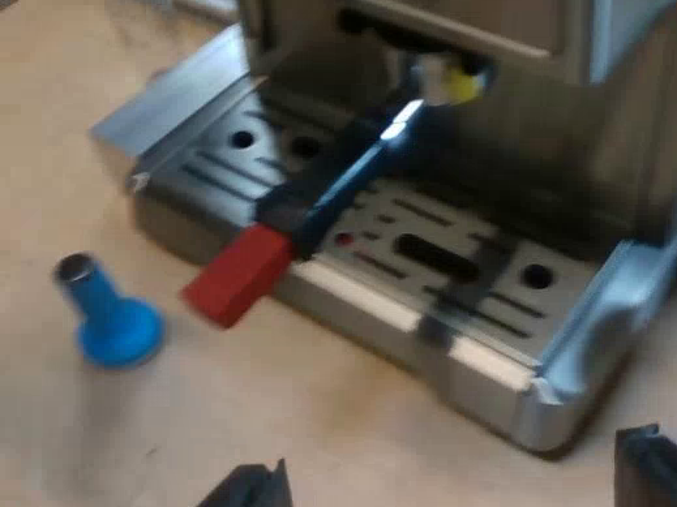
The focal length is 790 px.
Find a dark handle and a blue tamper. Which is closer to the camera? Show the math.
Dark handle: at (339, 176), depth ≈ 34.8 cm
Blue tamper: at (111, 319), depth ≈ 46.8 cm
Depths: 34.8 < 46.8
Closer to the camera: dark handle
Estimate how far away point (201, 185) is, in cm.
50.0
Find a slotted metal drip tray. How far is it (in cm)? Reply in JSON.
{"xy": [431, 261], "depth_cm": 45.9}
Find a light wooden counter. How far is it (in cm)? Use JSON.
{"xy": [391, 456], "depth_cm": 44.1}
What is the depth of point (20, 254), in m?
0.554
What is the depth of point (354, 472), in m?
0.437
